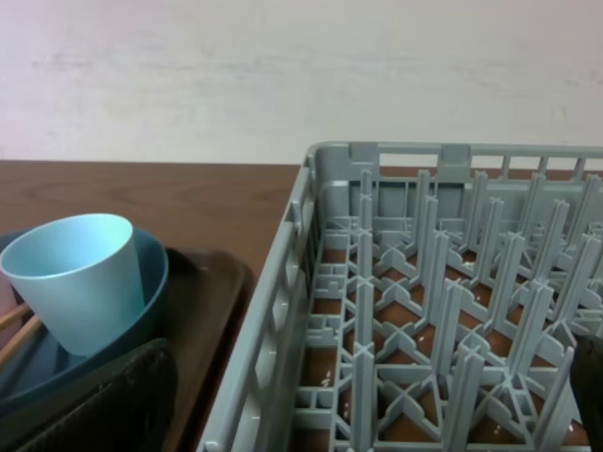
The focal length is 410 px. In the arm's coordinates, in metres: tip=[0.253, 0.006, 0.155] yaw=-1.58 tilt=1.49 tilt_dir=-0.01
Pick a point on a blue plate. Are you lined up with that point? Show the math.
Blue plate: at (43, 365)
Spot straight below the gripper: below the image
Error right in the image ≈ -0.230 m
Error up in the image ≈ 0.133 m
Image right, in the arm's axes = (cos(yaw), sin(yaw)) = (cos(-1.58), sin(-1.58)) = (-0.009, -1.000)
Image up, in the arm's axes = (-sin(yaw), cos(yaw)) = (1.000, -0.009)
Move = error right · image right + error up · image up = -0.230 · (-0.009, -1.000) + 0.133 · (1.000, -0.009) = (0.135, 0.229) m
New position = tip + move = (0.253, 0.006) + (0.135, 0.229) = (0.388, 0.235) m
Length of the move = √(0.135² + 0.229²) = 0.266 m
Lined up (within 0.02 m)? 0.266 ≥ 0.02, so no
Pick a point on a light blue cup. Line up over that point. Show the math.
Light blue cup: at (93, 270)
Spot straight below the gripper: below the image
Error right in the image ≈ -0.171 m
Error up in the image ≈ 0.138 m
Image right, in the arm's axes = (cos(yaw), sin(yaw)) = (cos(-1.58), sin(-1.58)) = (-0.009, -1.000)
Image up, in the arm's axes = (-sin(yaw), cos(yaw)) = (1.000, -0.009)
Move = error right · image right + error up · image up = -0.171 · (-0.009, -1.000) + 0.138 · (1.000, -0.009) = (0.140, 0.170) m
New position = tip + move = (0.253, 0.006) + (0.140, 0.170) = (0.393, 0.176) m
Length of the move = √(0.140² + 0.170²) = 0.220 m
Lined up to begin with (within 0.02 m)? 0.220 ≥ 0.02, so no
